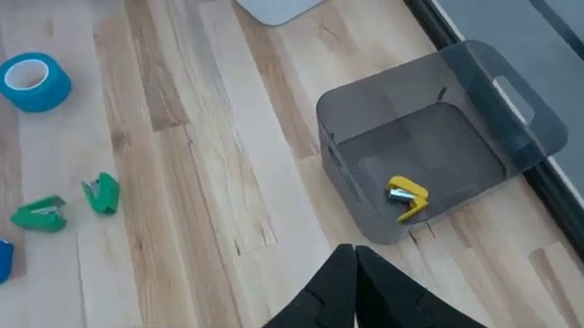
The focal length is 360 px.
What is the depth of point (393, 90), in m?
0.356
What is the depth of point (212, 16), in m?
0.459
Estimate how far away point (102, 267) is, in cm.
32.1
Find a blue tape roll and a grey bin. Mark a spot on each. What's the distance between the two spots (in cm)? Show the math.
Blue tape roll: pixel (32, 81), depth: about 37.6 cm
Grey bin: pixel (421, 124), depth: about 40.4 cm
Gap across the image: about 42.5 cm
Depth gap = 40.4 - 37.6 = 2.8 cm
Total distance = sqrt(gap across the image^2 + depth gap^2) = sqrt(42.5^2 + 2.8^2) = 42.6 cm
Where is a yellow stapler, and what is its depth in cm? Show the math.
Pixel: (406, 191)
Opposite edges: (401, 176), (415, 214)
Apparent span = sqrt((415 - 401)^2 + (214 - 176)^2) = 40 px
True span: about 3.9 cm
Depth = focal length * true span / apparent span = 360 * 3.9 / 40 = 35.1 cm
